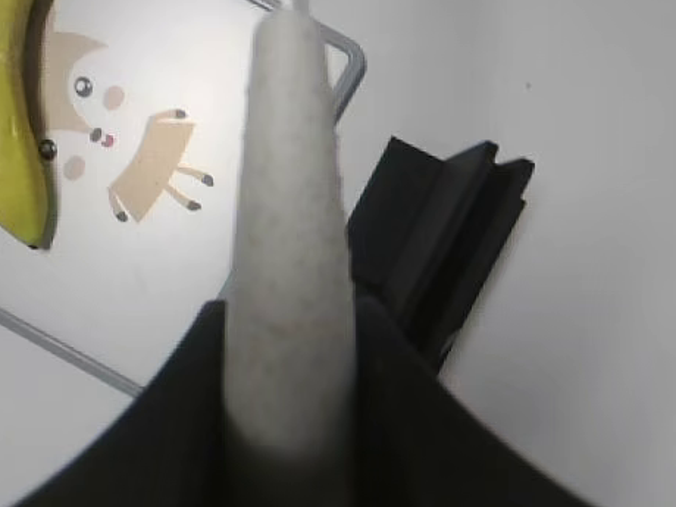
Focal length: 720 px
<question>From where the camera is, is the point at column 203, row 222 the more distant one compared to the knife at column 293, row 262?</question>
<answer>Yes</answer>
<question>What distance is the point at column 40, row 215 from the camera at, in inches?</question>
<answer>14.2 in</answer>
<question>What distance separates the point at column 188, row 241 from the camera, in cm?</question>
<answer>37.8 cm</answer>
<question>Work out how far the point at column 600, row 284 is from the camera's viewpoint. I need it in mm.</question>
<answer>385 mm</answer>
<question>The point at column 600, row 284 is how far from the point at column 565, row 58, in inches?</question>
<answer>4.7 in</answer>
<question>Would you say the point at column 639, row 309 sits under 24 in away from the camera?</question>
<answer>Yes</answer>
